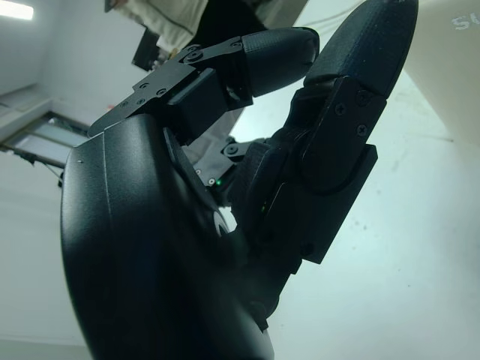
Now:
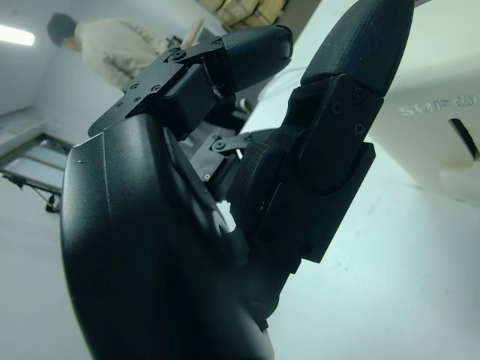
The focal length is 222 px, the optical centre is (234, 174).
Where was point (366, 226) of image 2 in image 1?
[389, 183]
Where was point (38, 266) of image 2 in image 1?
[55, 239]
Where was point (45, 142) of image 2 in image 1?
[53, 120]
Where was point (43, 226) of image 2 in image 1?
[57, 202]
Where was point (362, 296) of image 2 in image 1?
[383, 253]
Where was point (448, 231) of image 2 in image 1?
out of view
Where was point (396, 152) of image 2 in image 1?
[436, 90]
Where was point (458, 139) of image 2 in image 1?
out of view
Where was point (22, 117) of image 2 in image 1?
[29, 95]
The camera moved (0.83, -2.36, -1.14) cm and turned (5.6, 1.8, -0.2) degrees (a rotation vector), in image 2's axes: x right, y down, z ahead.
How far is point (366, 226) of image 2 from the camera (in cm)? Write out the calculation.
In image 1: (389, 183)
Lens distortion: small
Corrected for the turn = (389, 183) rotated by (-5.6, -1.8, 0.2) degrees = (380, 205)
Shift in y = 205 - 226 = -21 px
Pixels from centre = 205 - 174 = 31 px
Depth = (focal length · move down - pixels from centre · move ahead) / shift = (222 · (-2.36) - 31 · (-1.14)) / (-21) = (-523.92 - (-35.34)) / (-21) = -488.58 / (-21) = 23.3 cm
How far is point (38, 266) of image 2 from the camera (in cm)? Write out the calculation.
In image 1: (55, 239)
Lens distortion: small
Corrected for the turn = (55, 239) rotated by (-5.6, -1.8, 0.2) degrees = (36, 265)
Shift in x = 36 - 38 = -2 px, too small to triangulate
Depth ≈ 176.5 cm
